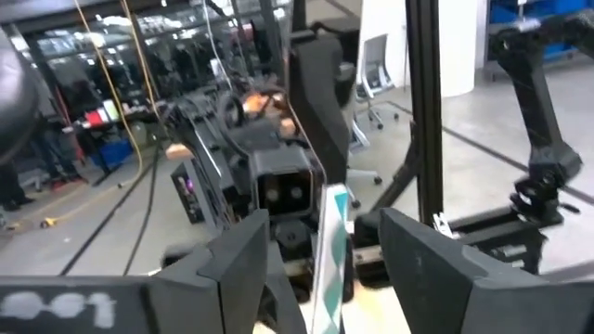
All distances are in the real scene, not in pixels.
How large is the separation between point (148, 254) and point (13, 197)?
2.790 m

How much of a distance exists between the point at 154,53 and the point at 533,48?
3.887 metres

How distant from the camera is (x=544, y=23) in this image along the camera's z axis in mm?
456

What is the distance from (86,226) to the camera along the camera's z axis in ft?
9.199

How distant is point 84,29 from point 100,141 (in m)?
1.346

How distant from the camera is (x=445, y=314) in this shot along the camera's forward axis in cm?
6.7

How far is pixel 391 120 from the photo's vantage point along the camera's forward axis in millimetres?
3395

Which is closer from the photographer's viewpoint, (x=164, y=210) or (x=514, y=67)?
(x=514, y=67)

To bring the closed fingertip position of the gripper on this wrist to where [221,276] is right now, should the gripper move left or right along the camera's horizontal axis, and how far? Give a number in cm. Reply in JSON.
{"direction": "left", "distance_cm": 2.6}

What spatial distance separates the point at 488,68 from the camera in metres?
3.799

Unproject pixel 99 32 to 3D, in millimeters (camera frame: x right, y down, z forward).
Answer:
(-2309, -1598, 3441)

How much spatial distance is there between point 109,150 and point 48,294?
465.7 centimetres

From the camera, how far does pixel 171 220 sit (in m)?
2.598

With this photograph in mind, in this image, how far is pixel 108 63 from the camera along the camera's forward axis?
355.2 centimetres

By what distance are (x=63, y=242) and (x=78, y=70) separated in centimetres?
212.1

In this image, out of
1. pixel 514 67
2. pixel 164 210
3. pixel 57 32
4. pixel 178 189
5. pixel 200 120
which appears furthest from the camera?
pixel 57 32

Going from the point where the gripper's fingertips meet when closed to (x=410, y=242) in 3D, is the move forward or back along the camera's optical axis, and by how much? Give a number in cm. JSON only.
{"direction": "back", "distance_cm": 2.8}

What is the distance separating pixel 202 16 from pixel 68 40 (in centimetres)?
159.4

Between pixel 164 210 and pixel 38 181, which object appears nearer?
pixel 164 210

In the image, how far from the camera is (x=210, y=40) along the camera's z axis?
11.469 feet

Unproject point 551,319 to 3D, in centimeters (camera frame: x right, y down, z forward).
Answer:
(3.6, 2.2, 4.3)

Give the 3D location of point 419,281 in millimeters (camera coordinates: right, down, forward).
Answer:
(31, 29, 77)

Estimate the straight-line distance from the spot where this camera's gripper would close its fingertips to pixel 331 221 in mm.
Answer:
2

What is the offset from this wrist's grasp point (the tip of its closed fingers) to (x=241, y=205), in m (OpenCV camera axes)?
(-0.071, 0.019, 0.211)

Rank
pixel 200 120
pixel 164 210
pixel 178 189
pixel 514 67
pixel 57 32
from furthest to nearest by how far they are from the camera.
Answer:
pixel 57 32 → pixel 164 210 → pixel 178 189 → pixel 514 67 → pixel 200 120

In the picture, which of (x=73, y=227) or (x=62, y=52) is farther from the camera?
(x=62, y=52)

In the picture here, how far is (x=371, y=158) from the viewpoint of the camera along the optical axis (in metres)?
2.637
